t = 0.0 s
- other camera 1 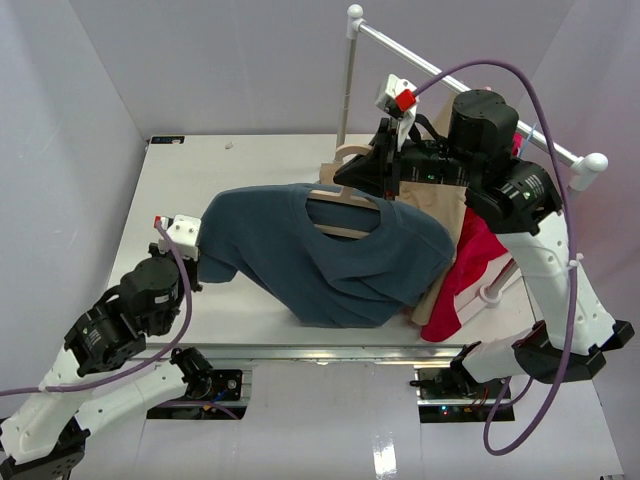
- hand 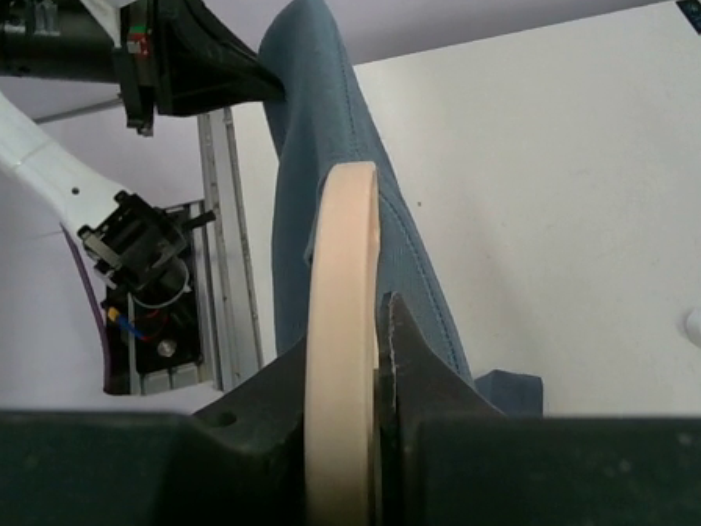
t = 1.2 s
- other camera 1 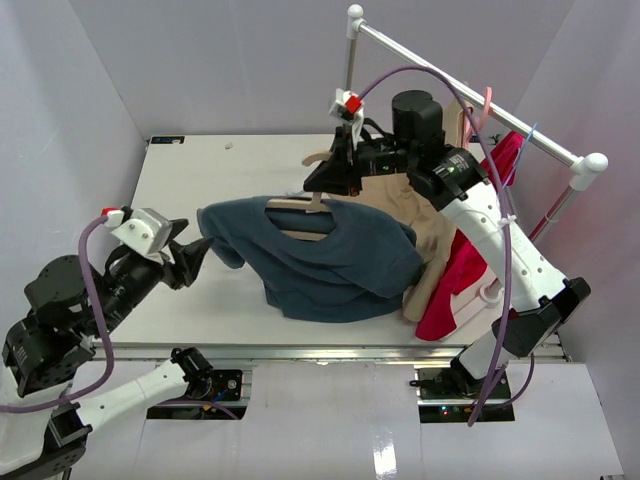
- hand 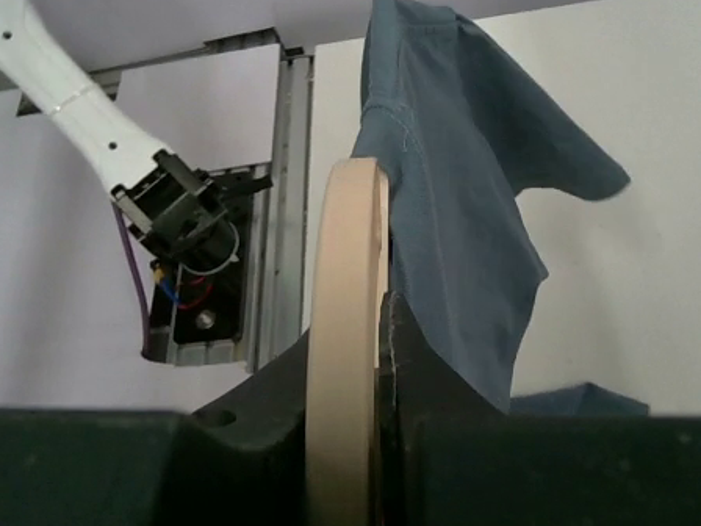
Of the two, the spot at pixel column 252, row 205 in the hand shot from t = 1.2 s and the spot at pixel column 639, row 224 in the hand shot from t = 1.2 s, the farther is the spot at pixel column 252, row 205 in the hand shot from t = 1.2 s.
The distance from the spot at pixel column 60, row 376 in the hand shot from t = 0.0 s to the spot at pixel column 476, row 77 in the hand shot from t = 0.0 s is 626 millimetres.
